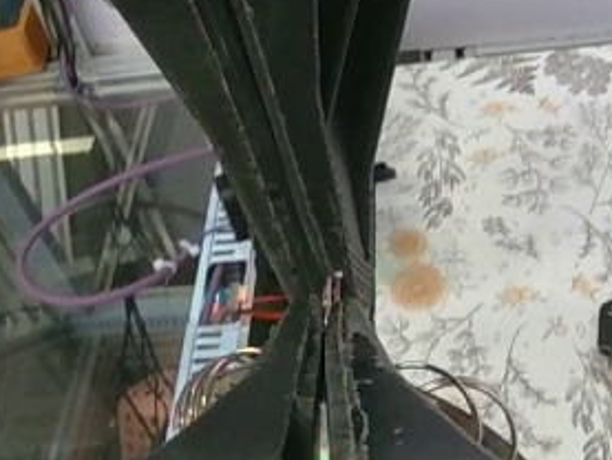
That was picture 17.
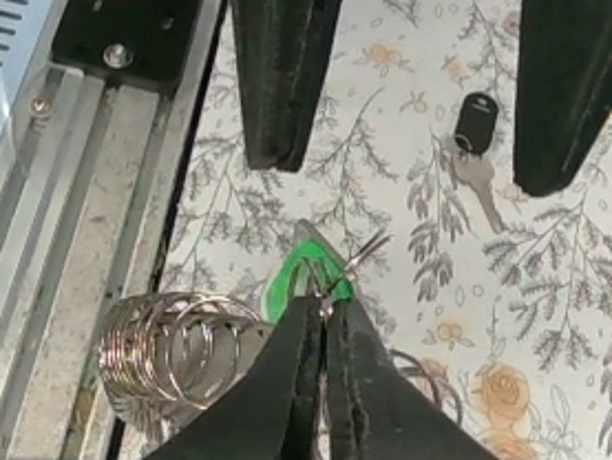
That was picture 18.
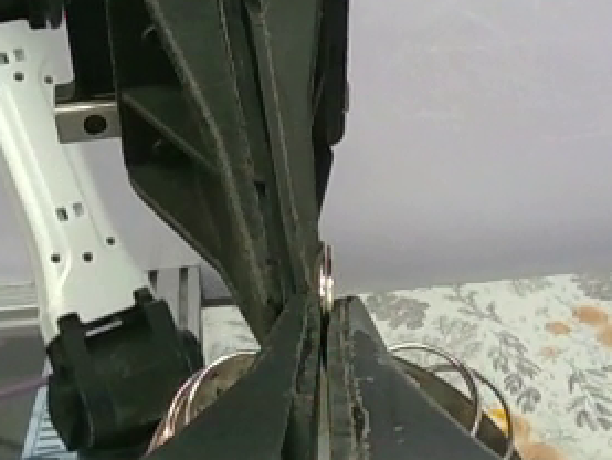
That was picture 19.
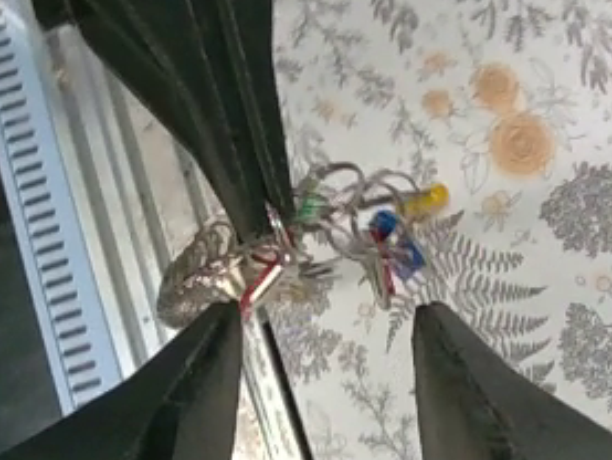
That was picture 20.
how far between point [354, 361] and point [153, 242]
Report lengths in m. 0.144
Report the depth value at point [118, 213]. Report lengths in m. 0.544
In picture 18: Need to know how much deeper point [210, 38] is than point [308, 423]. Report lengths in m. 0.410
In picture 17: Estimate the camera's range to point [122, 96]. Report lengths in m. 0.830
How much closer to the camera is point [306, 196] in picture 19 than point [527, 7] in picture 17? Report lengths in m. 0.628
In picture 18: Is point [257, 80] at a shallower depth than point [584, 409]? Yes
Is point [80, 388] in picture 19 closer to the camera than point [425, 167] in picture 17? Yes
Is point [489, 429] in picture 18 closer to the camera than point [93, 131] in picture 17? Yes
